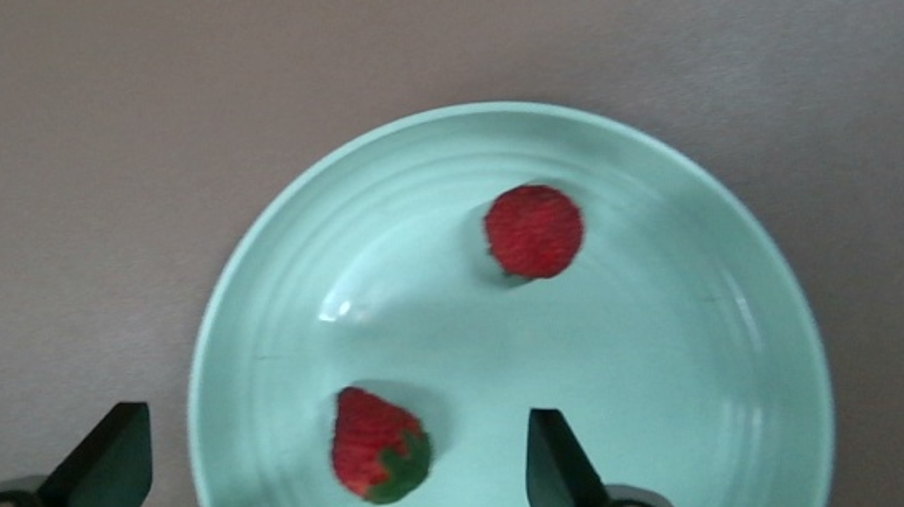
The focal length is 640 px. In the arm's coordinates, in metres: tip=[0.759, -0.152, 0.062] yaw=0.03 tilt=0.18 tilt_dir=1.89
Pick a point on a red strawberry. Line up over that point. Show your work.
Red strawberry: at (380, 446)
Spot straight below the gripper: (356, 404)
Offset right in the image ≈ 0.009 m
Offset up in the image ≈ -0.010 m
Image right, in the arm's axes = (cos(yaw), sin(yaw)) = (cos(0.03), sin(0.03)) = (1.000, 0.030)
Image up, in the arm's axes = (-sin(yaw), cos(yaw)) = (-0.030, 1.000)
Move = offset right · image right + offset up · image up = 0.009 · (1.000, 0.030) + (-0.010) · (-0.030, 1.000) = (0.009, -0.010) m
Target = tip + move = (0.759, -0.152) + (0.009, -0.010) = (0.768, -0.162) m
Distance to move = √(0.009² + (-0.010)²) = 0.013 m
Lined up before moving (within 0.02 m)? 0.013 < 0.02, so yes
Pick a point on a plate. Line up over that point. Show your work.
Plate: at (675, 347)
Spot straight below the gripper: (356, 404)
Offset right in the image ≈ 0.108 m
Offset up in the image ≈ 0.016 m
Image right, in the arm's axes = (cos(yaw), sin(yaw)) = (cos(0.03), sin(0.03)) = (1.000, 0.030)
Image up, in the arm's axes = (-sin(yaw), cos(yaw)) = (-0.030, 1.000)
Move = offset right · image right + offset up · image up = 0.108 · (1.000, 0.030) + 0.016 · (-0.030, 1.000) = (0.108, 0.019) m
Target = tip + move = (0.759, -0.152) + (0.108, 0.019) = (0.867, -0.133) m
Distance to move = √(0.108² + 0.019²) = 0.110 m
Lined up before moving (within 0.02 m)? 0.110 ≥ 0.02, so no
